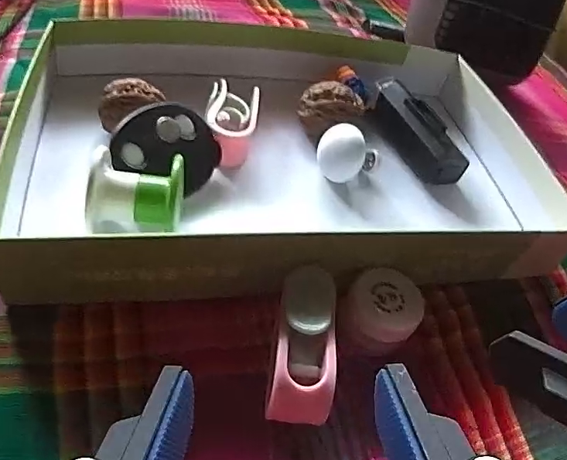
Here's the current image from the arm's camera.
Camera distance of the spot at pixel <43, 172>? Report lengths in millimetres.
182mm.
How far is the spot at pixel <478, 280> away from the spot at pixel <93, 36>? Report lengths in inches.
8.7in.
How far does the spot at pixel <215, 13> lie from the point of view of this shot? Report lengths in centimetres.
31.2cm.
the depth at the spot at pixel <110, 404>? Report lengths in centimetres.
13.1cm.
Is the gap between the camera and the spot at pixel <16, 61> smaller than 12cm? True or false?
False.
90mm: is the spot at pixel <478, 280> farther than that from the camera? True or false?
True.
